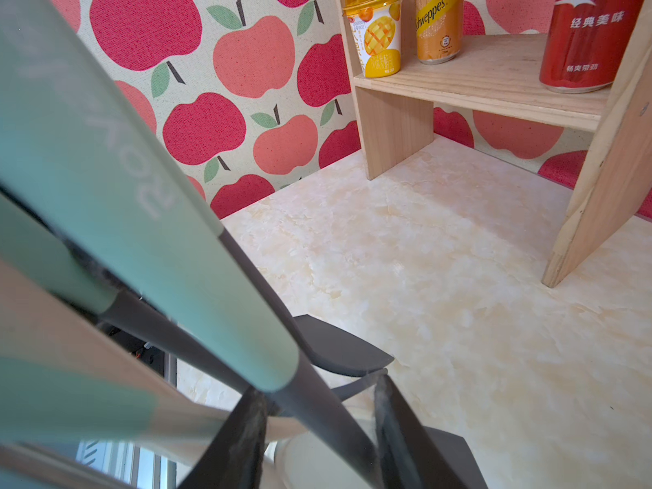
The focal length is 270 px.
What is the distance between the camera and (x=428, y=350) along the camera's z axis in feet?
1.18

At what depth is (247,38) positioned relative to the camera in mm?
563

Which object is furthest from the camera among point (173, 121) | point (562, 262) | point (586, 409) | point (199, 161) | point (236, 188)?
point (236, 188)

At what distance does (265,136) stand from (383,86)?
0.35 metres

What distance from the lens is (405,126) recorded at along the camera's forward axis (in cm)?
60.9

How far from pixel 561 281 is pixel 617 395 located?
0.13 m

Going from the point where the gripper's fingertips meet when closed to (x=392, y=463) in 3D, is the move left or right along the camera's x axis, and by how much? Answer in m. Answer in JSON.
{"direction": "right", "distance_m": 0.022}

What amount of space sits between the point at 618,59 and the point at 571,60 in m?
0.03

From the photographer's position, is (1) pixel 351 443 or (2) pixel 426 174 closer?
(1) pixel 351 443

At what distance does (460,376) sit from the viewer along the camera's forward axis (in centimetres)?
33.0

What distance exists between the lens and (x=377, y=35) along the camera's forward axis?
0.41 m

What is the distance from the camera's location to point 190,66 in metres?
0.55

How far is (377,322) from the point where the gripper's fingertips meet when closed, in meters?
0.32

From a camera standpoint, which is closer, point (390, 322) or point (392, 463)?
point (392, 463)

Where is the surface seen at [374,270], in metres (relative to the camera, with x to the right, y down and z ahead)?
(0.081, 0.039, 0.465)

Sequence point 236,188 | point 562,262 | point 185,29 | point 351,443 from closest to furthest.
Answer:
point 351,443
point 562,262
point 185,29
point 236,188

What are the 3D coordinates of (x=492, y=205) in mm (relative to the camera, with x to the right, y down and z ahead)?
(295, -65, 494)

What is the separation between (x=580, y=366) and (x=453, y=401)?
138 mm

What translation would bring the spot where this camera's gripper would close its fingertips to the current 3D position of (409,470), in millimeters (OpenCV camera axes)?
(23, 4, -28)

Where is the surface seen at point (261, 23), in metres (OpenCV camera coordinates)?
(-0.136, -0.435, 0.560)

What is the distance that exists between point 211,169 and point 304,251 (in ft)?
1.12

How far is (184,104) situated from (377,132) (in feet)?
1.39

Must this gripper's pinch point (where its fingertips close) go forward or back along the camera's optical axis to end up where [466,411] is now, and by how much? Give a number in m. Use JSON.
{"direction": "forward", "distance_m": 0.209}

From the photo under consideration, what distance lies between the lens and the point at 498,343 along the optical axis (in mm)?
342

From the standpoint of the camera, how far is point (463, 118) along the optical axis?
0.65 meters

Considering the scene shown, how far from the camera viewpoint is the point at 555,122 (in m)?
0.27

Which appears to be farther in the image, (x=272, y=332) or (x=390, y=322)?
(x=390, y=322)
